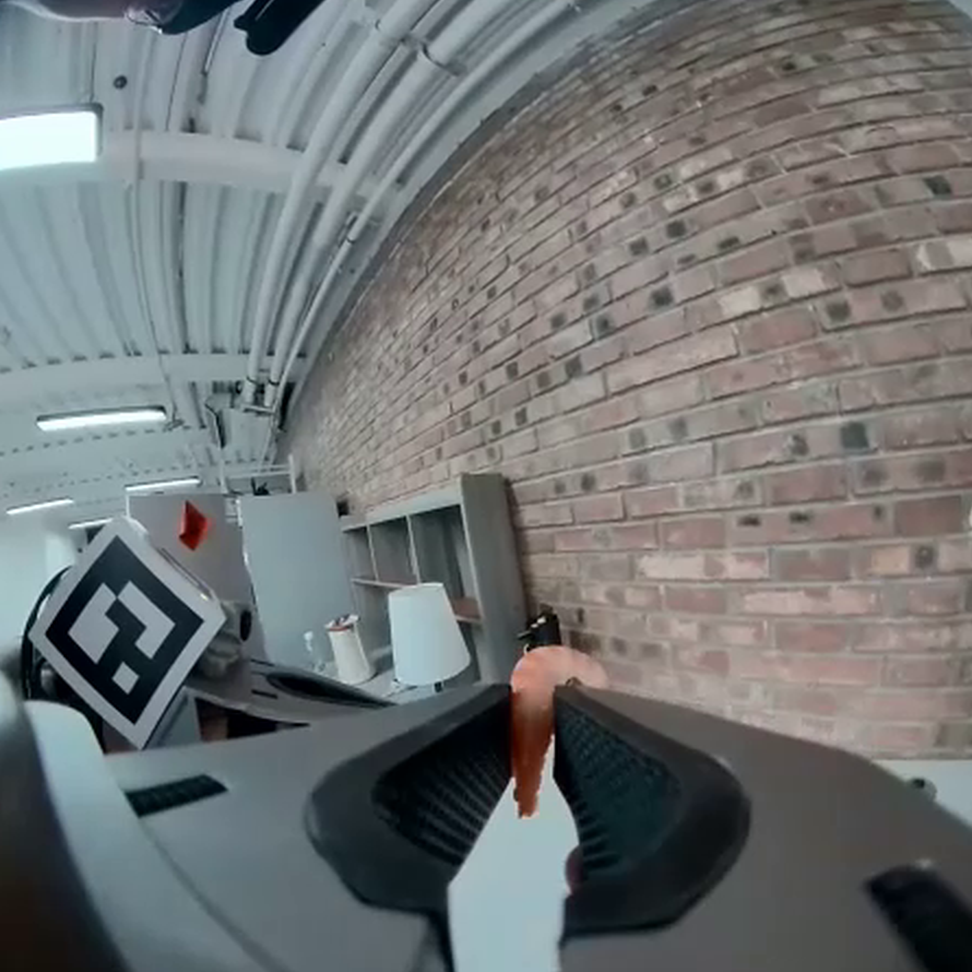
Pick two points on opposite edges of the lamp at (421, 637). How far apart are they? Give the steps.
Actual span ≈ 13.3 cm
Endpoints: (391, 641), (459, 633)
Span in the image = √((459 - 391)² + (641 - 633)²) = 68 px
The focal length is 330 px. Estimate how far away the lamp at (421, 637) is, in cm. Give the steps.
Depth = focal length · actual span / span in the image = 330 · 13.3 / 68 = 64.5 cm
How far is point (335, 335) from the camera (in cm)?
159.8
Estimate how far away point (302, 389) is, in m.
2.233
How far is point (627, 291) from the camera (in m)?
0.517
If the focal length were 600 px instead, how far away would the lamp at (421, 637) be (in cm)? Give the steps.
Depth = focal length · actual span / span in the image = 600 · 13.3 / 68 = 117.4 cm
